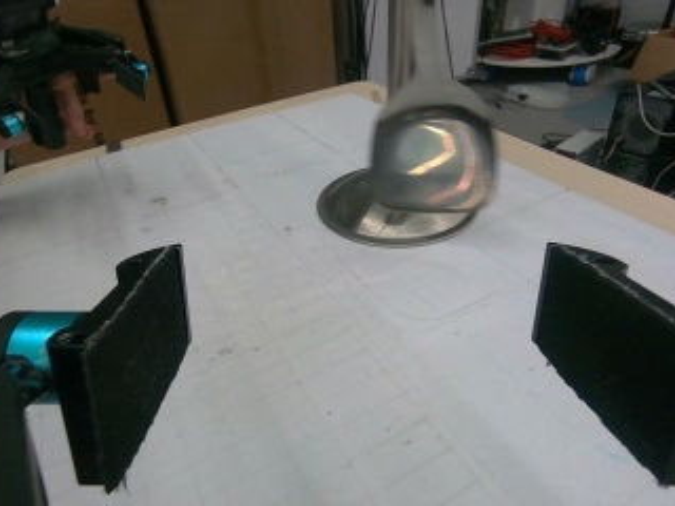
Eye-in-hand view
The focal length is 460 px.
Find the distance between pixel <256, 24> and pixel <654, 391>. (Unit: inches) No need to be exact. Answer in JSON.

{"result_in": 82}

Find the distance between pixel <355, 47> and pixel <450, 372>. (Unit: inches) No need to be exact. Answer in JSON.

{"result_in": 77}

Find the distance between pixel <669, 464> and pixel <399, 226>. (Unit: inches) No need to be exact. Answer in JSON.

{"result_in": 13}

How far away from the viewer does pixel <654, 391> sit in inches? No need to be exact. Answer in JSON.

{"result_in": 3}

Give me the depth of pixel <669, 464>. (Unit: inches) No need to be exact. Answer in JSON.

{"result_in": 3}

